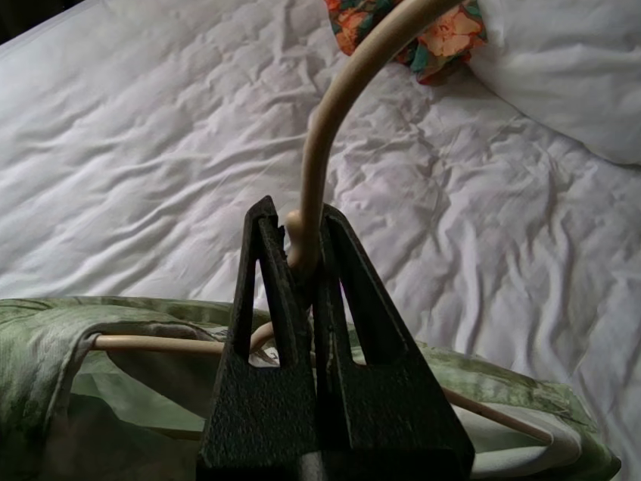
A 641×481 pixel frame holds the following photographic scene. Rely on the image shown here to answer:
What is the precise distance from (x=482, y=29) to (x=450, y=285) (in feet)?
1.38

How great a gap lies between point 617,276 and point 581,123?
24.8cm

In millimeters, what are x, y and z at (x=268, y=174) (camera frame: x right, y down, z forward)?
(-79, -97, 713)

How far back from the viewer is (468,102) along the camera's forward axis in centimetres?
86.1

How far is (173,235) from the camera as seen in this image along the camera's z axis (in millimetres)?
643

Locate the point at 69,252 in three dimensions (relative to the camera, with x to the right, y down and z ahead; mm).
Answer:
(-327, 16, 597)

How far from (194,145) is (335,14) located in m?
0.37

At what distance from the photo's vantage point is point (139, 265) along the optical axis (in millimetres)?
613

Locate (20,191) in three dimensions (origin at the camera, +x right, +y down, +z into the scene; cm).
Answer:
(-41.0, -6.7, 61.8)

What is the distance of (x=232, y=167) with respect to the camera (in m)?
0.70

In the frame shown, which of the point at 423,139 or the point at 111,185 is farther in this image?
the point at 423,139

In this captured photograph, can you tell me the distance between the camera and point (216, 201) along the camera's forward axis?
26.67 inches

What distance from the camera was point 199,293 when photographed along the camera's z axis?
2.019 feet

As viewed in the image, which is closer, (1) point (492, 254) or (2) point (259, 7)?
(1) point (492, 254)

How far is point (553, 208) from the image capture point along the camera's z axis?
2.575 feet

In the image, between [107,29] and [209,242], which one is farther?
[107,29]

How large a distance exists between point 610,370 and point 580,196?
0.889 feet

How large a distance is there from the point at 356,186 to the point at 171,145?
0.28 meters

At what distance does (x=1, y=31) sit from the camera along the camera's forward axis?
1392 millimetres

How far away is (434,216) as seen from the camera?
2.425 feet

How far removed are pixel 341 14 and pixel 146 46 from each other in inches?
13.60
